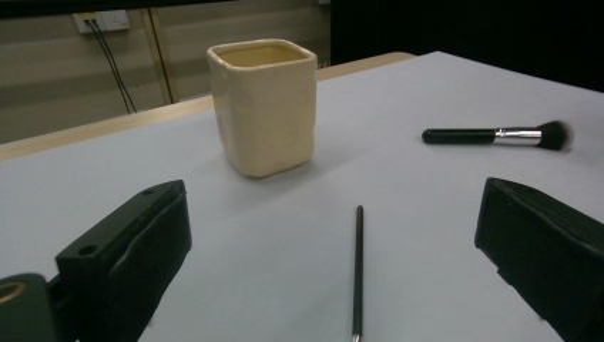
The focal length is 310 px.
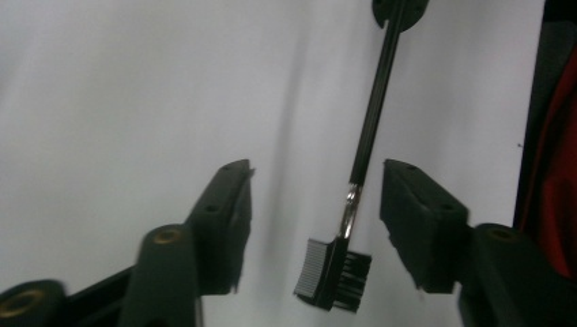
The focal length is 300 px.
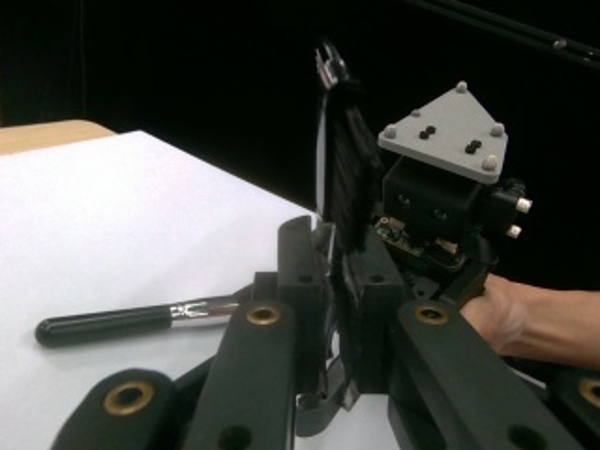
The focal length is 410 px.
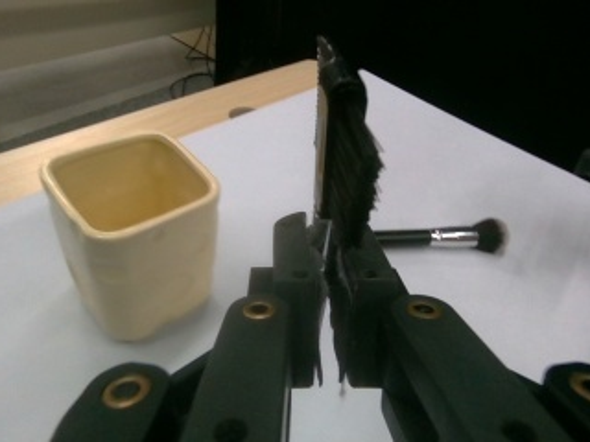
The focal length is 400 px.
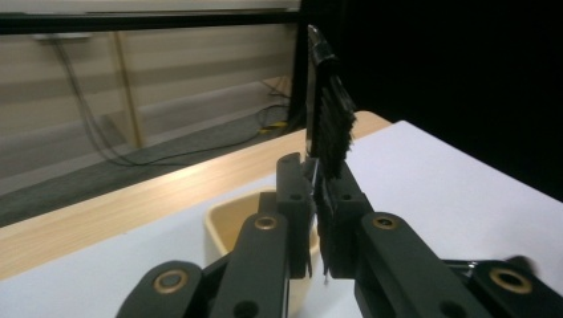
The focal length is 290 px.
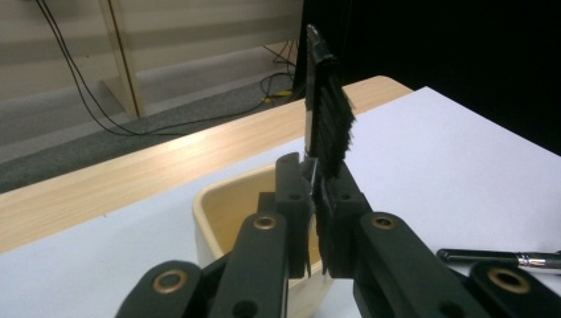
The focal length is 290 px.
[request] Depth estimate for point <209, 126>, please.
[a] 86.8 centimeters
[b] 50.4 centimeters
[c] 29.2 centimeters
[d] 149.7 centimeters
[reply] [d] 149.7 centimeters
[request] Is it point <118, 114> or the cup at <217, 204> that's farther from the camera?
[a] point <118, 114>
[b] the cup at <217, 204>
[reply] [a] point <118, 114>
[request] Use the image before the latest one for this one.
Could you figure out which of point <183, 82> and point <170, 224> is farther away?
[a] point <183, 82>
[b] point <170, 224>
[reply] [a] point <183, 82>
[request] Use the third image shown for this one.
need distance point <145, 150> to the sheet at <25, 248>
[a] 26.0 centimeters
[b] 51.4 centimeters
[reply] [a] 26.0 centimeters
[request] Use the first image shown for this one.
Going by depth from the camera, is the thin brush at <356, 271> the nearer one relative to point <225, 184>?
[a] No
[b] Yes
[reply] [b] Yes
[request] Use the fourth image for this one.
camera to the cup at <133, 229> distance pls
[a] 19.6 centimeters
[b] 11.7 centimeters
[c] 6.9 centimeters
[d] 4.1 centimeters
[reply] [a] 19.6 centimeters
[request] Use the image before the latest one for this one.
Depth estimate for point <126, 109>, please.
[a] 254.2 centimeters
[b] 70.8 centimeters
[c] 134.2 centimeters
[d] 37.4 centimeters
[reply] [c] 134.2 centimeters
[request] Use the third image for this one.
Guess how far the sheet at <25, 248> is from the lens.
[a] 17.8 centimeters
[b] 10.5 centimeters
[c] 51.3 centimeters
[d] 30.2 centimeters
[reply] [d] 30.2 centimeters
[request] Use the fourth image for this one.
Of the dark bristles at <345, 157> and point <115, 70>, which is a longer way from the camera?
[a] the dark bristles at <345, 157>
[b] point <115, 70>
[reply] [b] point <115, 70>
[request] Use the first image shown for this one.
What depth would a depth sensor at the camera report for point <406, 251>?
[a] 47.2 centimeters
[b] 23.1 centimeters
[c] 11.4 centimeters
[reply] [b] 23.1 centimeters
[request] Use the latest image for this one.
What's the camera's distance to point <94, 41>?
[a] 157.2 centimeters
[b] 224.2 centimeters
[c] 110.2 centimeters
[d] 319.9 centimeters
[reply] [c] 110.2 centimeters
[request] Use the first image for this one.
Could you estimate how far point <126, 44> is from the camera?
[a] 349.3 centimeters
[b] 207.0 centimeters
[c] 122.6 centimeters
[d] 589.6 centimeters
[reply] [c] 122.6 centimeters
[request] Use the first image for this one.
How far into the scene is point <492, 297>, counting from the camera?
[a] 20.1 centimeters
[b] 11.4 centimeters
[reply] [a] 20.1 centimeters
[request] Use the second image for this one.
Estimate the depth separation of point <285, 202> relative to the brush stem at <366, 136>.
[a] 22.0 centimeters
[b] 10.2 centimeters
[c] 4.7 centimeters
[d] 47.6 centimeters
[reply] [c] 4.7 centimeters
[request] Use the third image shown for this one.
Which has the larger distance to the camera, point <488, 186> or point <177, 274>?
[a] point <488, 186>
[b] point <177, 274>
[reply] [b] point <177, 274>
